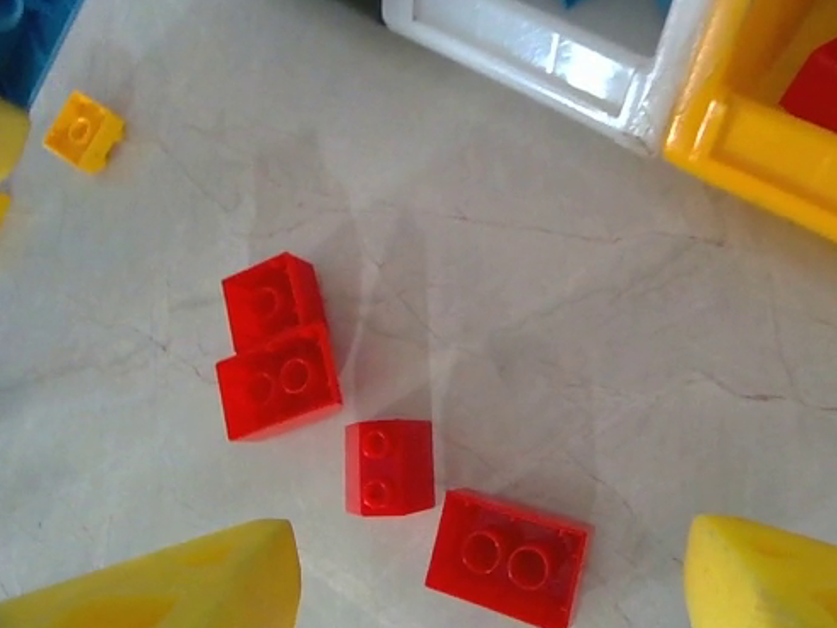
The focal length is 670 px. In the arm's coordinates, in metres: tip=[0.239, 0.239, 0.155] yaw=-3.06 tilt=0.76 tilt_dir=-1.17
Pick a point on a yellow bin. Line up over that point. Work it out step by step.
Yellow bin: at (827, 179)
Spot straight below the gripper: (607, 504)
Gap right in the picture ~ 0.072 m
Gap up in the picture ~ 0.089 m
Picture right, in the arm's axes = (cos(yaw), sin(yaw)) = (cos(-3.06), sin(-3.06)) = (-0.997, -0.082)
Picture up, in the arm's axes = (-sin(yaw), cos(yaw)) = (0.082, -0.997)
Move = gap right * picture right + gap up * picture up = 0.072 * (-0.997, -0.082) + 0.089 * (0.082, -0.997) = (-0.064, -0.095) m
New position = tip + move = (0.239, 0.239) + (-0.064, -0.095) = (0.175, 0.144) m
Distance to move = sqrt((-0.064)**2 + (-0.095)**2) = 0.115 m
Lined up to begin with (within 0.02 m)? 0.115 >= 0.02, so no
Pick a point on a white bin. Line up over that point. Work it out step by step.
White bin: at (521, 51)
Spot straight below the gripper: (607, 504)
Gap right in the picture ~ -0.016 m
Gap up in the picture ~ 0.149 m
Picture right, in the arm's axes = (cos(yaw), sin(yaw)) = (cos(-3.06), sin(-3.06)) = (-0.997, -0.082)
Picture up, in the arm's axes = (-sin(yaw), cos(yaw)) = (0.082, -0.997)
Move = gap right * picture right + gap up * picture up = -0.016 * (-0.997, -0.082) + 0.149 * (0.082, -0.997) = (0.028, -0.147) m
New position = tip + move = (0.239, 0.239) + (0.028, -0.147) = (0.267, 0.092) m
Distance to move = sqrt(0.028**2 + (-0.147)**2) = 0.150 m
Lined up to begin with (within 0.02 m)? 0.150 >= 0.02, so no
